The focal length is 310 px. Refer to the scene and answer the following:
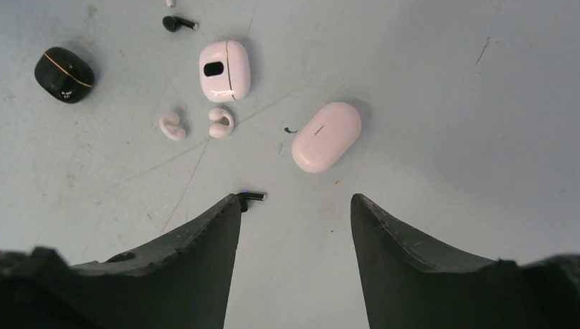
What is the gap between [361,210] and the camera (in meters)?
0.120

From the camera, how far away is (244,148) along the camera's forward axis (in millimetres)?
287

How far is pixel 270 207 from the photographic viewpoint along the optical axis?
0.929 feet

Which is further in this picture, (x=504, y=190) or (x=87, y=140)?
(x=87, y=140)

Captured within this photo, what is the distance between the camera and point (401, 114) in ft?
0.874

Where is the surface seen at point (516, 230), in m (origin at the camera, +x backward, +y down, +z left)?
(-0.252, 0.056, -0.190)

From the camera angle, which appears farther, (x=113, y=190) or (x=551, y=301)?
(x=113, y=190)

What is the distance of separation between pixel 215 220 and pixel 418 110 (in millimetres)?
219

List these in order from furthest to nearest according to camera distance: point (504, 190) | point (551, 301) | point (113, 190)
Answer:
point (113, 190)
point (504, 190)
point (551, 301)

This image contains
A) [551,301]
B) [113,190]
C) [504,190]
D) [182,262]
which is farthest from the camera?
[113,190]

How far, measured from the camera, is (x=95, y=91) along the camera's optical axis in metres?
0.310

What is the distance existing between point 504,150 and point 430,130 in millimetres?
62

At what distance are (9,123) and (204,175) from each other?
223mm

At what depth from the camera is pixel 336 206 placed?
0.900ft

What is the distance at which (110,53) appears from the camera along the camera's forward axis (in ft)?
1.009

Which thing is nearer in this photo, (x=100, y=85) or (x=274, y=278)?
(x=274, y=278)

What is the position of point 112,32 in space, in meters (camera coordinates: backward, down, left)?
(-0.307, -0.132, 0.178)

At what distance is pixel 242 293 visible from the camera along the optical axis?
0.287 m

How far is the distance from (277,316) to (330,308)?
50 millimetres

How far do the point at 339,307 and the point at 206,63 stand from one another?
24.5 cm

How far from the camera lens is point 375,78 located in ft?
0.885

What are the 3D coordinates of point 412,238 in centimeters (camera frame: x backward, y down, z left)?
(-8.9, 2.2, -3.6)

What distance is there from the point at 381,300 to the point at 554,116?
0.849 ft
